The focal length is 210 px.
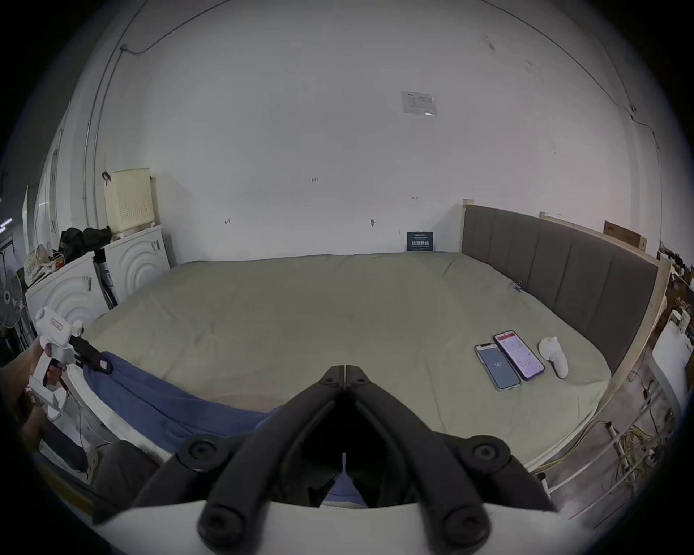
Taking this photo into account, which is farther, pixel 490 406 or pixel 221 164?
pixel 221 164

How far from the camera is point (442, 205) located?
1171mm

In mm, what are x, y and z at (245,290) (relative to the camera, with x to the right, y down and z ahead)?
(-424, 52, 791)

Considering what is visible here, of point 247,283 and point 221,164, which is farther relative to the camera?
point 221,164

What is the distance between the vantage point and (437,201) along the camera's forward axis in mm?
1165

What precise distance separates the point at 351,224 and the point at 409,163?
1.719ft

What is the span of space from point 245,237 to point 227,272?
35.0 centimetres

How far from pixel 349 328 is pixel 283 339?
181 mm

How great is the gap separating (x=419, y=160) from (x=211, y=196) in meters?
1.39

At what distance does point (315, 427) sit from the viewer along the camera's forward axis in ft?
0.20

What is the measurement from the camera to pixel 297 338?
0.51 meters

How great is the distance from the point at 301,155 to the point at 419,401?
1.29 metres

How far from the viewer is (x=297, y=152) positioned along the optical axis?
106.5cm

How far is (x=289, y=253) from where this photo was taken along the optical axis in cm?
130.1

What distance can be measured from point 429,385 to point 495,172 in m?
1.46

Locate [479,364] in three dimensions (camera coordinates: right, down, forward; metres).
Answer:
(0.303, 0.198, 0.383)

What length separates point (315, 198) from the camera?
117.5 centimetres

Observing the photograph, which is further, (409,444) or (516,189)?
(516,189)

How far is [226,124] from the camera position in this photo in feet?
3.14

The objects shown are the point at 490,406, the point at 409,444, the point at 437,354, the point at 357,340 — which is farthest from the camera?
the point at 357,340

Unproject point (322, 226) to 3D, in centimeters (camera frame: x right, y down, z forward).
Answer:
(-15.4, -31.8, 123.7)

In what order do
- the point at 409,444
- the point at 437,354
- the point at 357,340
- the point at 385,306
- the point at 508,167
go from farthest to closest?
the point at 508,167
the point at 385,306
the point at 357,340
the point at 437,354
the point at 409,444

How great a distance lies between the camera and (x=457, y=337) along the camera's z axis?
473 millimetres
